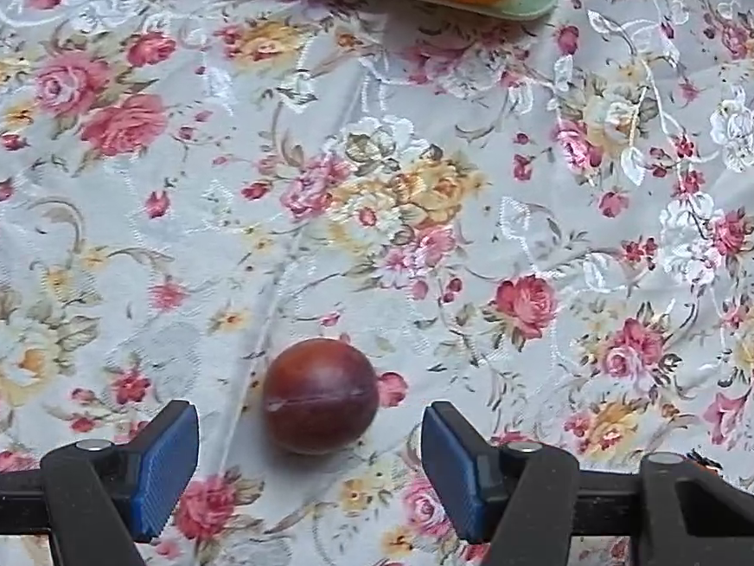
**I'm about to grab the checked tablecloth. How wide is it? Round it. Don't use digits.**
Not visible.

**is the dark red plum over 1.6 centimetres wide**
Yes.

